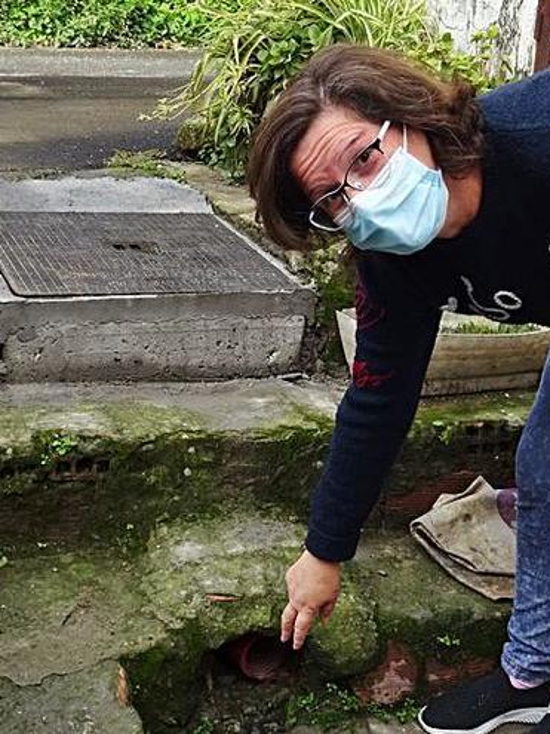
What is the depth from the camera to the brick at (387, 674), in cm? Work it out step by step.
Edges: (410, 648), (361, 704)
Actual size parallel to the image plane ≈ 18.2 cm
Apparent size = √((410 − 361)² + (704 − 648)²) = 74 px
Focal length ≈ 1090 px
Depth = focal length × actual size / apparent size = 1090 × 18.2 / 74 = 268.1 cm
